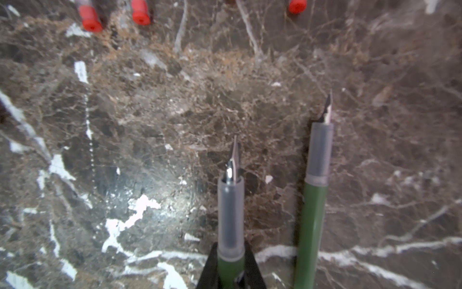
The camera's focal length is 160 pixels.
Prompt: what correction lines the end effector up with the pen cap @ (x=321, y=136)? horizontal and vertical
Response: Go 47 mm right and 54 mm up.

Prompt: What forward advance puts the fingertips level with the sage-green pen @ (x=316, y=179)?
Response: 8 mm.

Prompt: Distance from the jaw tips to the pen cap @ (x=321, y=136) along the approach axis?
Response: Roughly 15 mm.

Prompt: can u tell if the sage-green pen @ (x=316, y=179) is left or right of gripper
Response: Right!

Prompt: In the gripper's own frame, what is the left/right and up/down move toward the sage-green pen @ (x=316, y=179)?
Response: It's 47 mm right and 34 mm up.

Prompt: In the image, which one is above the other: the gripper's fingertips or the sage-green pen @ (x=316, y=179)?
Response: The sage-green pen @ (x=316, y=179) appears above the gripper's fingertips in the image.

